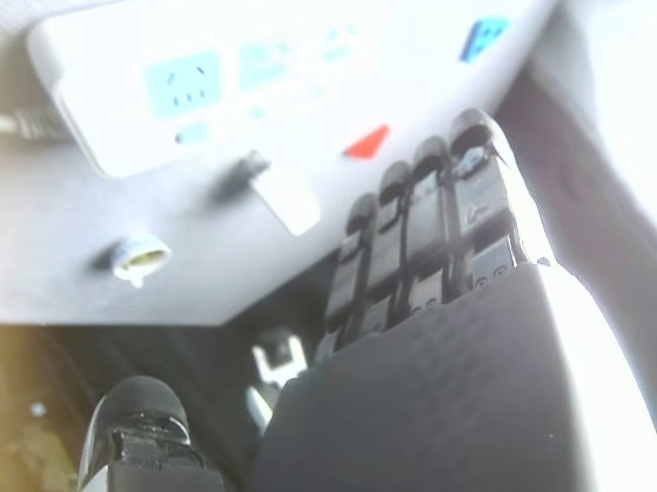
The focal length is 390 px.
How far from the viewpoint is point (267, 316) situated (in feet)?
2.480

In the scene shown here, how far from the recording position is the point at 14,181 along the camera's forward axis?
0.214m

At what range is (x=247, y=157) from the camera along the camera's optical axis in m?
0.319

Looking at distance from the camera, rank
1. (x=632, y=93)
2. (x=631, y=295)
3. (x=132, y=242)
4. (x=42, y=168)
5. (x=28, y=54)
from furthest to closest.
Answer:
(x=631, y=295) > (x=632, y=93) > (x=132, y=242) > (x=42, y=168) > (x=28, y=54)

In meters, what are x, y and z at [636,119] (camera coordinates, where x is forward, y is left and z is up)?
(0.456, -0.386, 0.161)

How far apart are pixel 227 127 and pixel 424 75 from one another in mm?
236

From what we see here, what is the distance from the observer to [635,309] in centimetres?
58.5

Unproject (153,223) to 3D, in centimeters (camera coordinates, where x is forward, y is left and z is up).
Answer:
(32.7, 13.9, 1.7)

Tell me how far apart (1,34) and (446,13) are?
0.285 meters

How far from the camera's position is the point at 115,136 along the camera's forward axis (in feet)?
0.590

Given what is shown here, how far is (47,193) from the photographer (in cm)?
23.4

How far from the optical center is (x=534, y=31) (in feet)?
1.443

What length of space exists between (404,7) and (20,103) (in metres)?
0.233

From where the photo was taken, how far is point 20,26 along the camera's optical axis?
0.154 meters

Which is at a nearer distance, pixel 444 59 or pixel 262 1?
pixel 262 1

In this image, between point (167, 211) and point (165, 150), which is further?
point (167, 211)

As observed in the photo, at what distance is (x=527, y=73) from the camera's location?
540mm

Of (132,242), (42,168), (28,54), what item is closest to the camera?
(28,54)

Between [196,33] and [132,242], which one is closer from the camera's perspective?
[196,33]

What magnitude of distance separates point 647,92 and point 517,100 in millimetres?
187

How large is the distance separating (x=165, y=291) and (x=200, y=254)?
0.074 meters

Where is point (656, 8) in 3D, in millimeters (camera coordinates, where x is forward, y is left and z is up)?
(365, -331, 242)

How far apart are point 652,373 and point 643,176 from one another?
0.300 m
